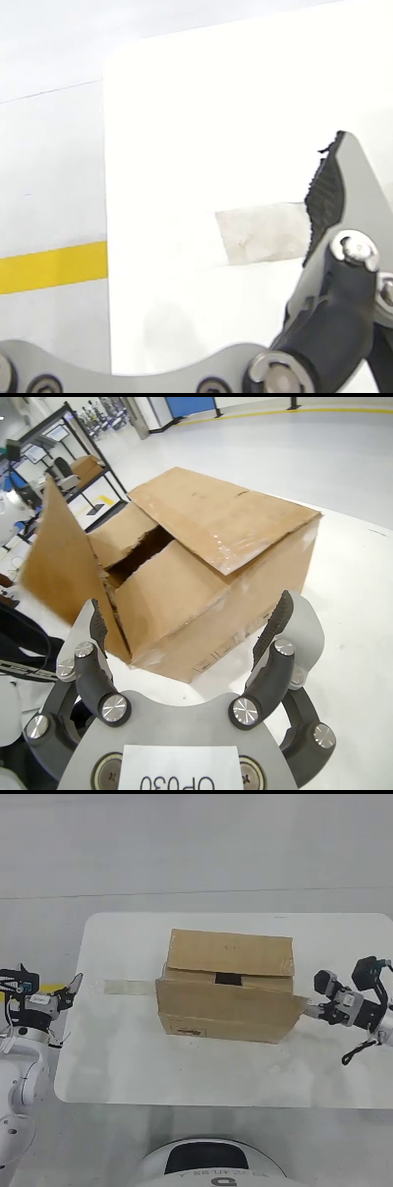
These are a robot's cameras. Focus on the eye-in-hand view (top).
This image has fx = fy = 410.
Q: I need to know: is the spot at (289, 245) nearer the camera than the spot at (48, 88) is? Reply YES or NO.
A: YES
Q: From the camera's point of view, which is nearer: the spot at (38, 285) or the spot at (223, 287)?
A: Of the spot at (223, 287) and the spot at (38, 285), the one nearer the lens is the spot at (223, 287).
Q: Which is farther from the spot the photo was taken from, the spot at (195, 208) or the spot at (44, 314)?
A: Between the spot at (195, 208) and the spot at (44, 314), the greater distance from the camera belongs to the spot at (44, 314).
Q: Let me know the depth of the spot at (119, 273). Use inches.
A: From where the picture was taken, the spot at (119, 273) is about 13.9 inches away.
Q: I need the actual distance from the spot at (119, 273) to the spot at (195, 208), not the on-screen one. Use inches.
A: The straight-line distance between the spot at (119, 273) and the spot at (195, 208) is 3.5 inches.
